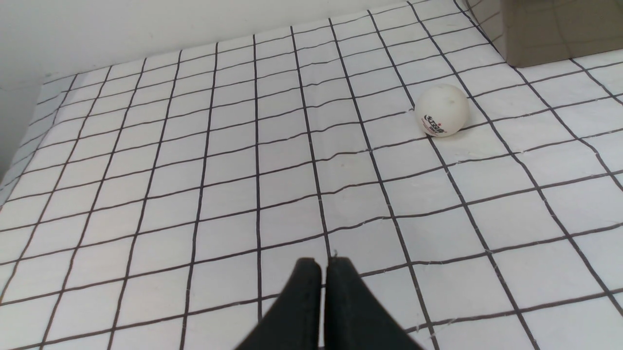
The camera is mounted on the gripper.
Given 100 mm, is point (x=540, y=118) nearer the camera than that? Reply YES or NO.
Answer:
NO.
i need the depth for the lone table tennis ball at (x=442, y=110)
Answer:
Approximately 320 mm.
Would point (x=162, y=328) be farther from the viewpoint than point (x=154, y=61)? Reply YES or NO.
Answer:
NO.
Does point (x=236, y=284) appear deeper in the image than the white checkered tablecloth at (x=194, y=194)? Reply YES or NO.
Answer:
NO.
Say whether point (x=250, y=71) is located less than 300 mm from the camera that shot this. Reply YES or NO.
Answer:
NO.
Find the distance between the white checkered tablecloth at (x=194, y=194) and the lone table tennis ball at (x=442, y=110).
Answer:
Approximately 199 mm.
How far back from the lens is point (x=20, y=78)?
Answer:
Approximately 564 mm.
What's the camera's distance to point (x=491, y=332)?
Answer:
Approximately 227 mm.
